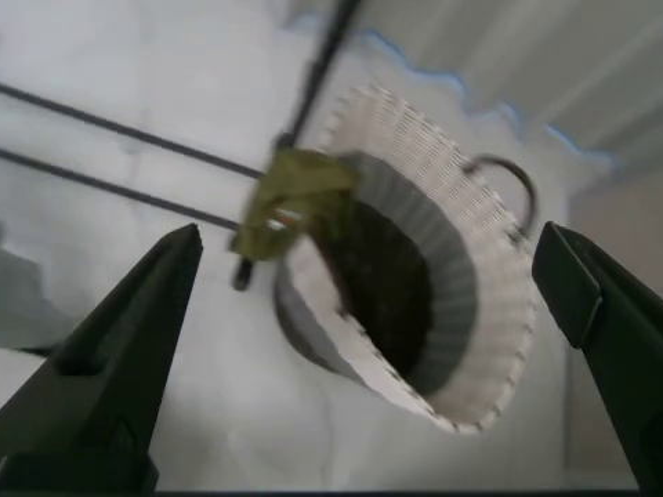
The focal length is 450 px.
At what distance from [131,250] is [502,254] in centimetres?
75.2

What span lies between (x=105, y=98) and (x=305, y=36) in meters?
0.571

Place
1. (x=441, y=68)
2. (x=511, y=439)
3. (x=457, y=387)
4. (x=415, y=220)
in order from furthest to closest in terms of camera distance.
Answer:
(x=441, y=68), (x=511, y=439), (x=415, y=220), (x=457, y=387)

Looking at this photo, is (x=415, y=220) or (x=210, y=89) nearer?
(x=415, y=220)

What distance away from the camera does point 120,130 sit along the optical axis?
103.4 centimetres

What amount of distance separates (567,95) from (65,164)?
127.2 centimetres

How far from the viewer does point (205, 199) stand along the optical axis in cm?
105.0

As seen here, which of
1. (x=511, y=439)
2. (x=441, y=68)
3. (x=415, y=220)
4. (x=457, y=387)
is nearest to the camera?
(x=457, y=387)

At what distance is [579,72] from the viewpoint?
1.143 meters

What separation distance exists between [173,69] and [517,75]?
912 millimetres

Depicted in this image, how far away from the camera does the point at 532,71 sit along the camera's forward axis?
3.928 ft

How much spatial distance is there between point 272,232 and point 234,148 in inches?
21.89

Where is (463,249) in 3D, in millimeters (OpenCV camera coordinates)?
(244, 1, 829)

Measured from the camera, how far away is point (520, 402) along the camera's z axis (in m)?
1.142

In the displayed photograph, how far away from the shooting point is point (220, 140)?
1107 millimetres

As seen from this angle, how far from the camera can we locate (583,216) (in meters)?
1.335

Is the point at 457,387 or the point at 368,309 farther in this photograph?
the point at 368,309

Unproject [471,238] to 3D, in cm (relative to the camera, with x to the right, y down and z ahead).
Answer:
(24.9, -1.9, 79.7)

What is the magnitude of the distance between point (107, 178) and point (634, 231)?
1.319 metres

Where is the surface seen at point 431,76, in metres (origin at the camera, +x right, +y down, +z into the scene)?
(0.303, -0.524, 1.355)

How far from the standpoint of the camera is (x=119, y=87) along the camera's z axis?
3.508 ft

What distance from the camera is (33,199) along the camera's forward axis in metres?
0.943

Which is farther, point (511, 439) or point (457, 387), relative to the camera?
point (511, 439)
